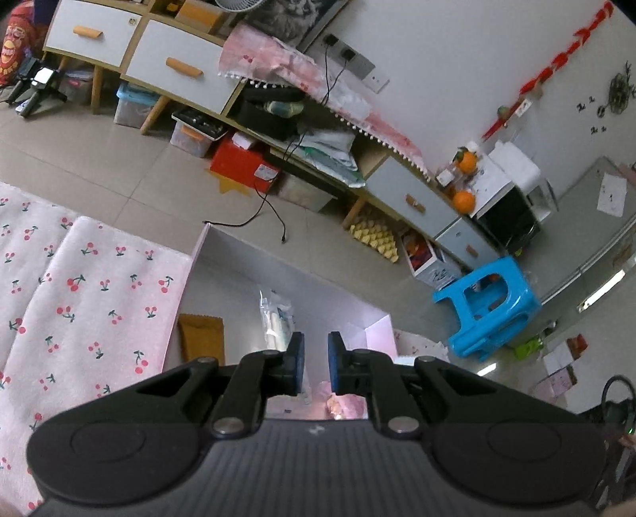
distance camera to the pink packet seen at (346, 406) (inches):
10
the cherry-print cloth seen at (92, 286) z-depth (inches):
8
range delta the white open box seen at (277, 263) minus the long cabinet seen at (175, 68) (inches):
-13
